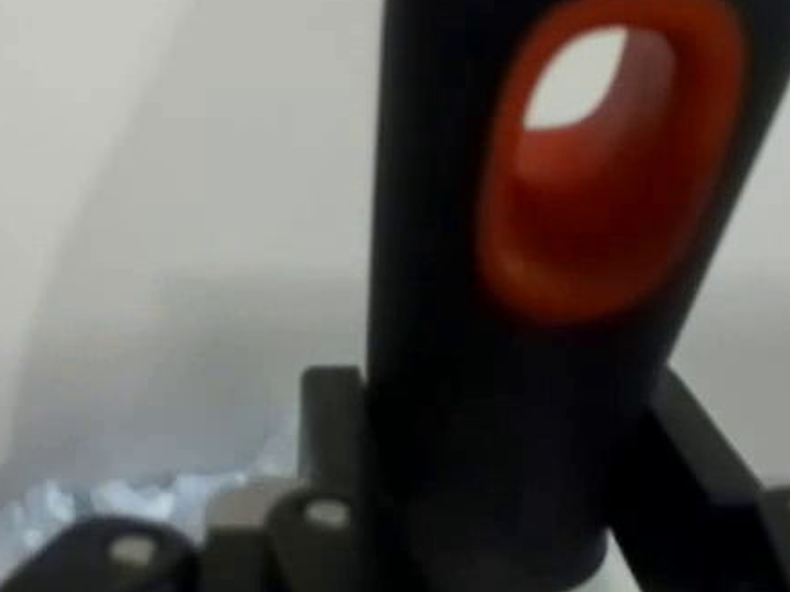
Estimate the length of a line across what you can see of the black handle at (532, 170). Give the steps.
Actual span ≈ 3.5 cm
Opposite edges: (380, 111), (714, 242)
Span in pixels = √((714 - 380)² + (242 - 111)²) = 359 px
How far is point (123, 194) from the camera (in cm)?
28.1
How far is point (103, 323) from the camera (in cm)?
29.0
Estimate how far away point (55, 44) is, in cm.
27.0
